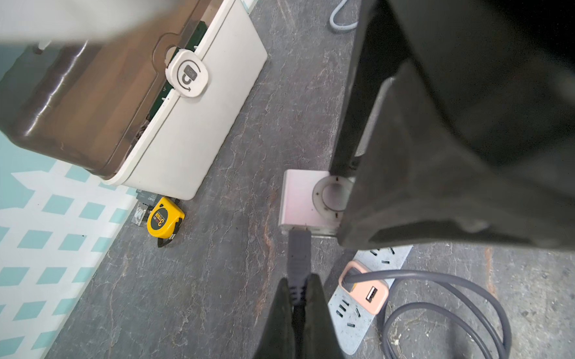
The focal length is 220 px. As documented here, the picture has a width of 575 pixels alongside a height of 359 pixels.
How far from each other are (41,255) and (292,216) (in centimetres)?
53.6

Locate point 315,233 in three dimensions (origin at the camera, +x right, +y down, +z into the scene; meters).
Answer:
(0.014, 0.024, 0.105)

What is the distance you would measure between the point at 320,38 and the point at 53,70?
1.241 ft

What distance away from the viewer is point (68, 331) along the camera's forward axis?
42.0 cm

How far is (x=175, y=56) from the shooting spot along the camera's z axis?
27.0 cm

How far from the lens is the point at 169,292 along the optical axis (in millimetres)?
362

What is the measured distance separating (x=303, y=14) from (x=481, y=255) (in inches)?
19.14

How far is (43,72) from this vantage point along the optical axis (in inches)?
8.89

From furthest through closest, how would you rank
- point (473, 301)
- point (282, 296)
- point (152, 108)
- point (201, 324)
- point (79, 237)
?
point (79, 237), point (201, 324), point (152, 108), point (473, 301), point (282, 296)

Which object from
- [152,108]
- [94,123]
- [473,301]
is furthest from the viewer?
[152,108]

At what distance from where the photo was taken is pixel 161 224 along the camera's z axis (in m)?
0.376

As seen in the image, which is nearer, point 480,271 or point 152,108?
point 480,271

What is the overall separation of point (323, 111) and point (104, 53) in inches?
11.05

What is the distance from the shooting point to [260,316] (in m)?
0.296

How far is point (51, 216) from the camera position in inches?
15.66

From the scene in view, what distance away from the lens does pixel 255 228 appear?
0.336 metres

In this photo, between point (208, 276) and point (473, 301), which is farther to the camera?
point (208, 276)

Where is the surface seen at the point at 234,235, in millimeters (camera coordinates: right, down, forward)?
(-81, 80, 347)

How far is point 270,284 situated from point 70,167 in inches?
15.54

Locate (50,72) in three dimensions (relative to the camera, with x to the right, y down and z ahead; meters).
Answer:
(-0.234, -0.099, 0.221)

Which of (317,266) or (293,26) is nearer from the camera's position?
(317,266)

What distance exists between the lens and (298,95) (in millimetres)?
382

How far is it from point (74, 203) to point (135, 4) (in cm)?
35.7
